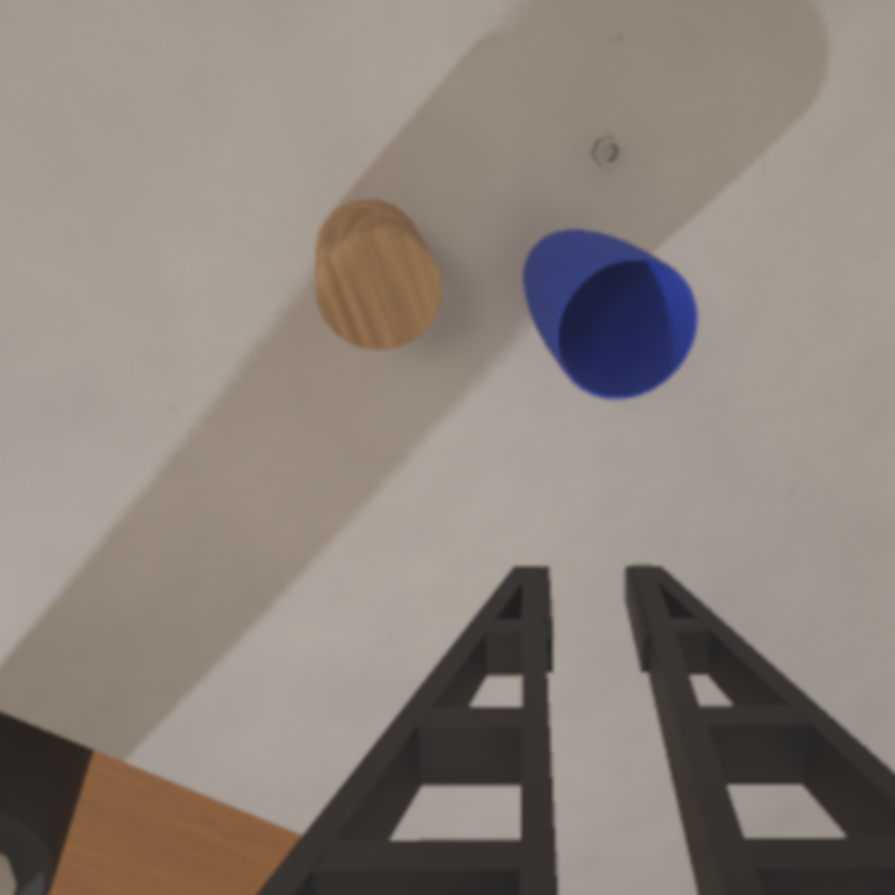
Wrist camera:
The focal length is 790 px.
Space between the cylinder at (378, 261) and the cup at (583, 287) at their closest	0.032 m
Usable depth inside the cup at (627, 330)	0.060 m
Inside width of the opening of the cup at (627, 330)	0.044 m
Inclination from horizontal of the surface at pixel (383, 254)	0°
